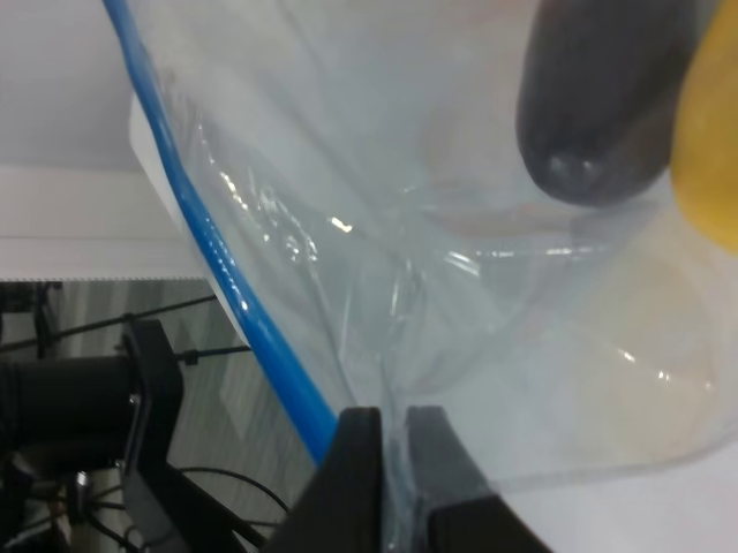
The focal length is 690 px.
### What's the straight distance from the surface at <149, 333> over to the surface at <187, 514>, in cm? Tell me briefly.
The surface at <187, 514> lies at a distance from the surface at <149, 333> of about 16.3 cm.

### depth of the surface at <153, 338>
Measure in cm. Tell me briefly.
The surface at <153, 338> is at a depth of 63.0 cm.

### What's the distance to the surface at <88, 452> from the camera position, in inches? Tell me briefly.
The z-distance from the camera to the surface at <88, 452> is 23.2 in.

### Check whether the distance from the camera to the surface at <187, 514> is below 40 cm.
no

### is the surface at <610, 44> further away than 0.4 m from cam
no

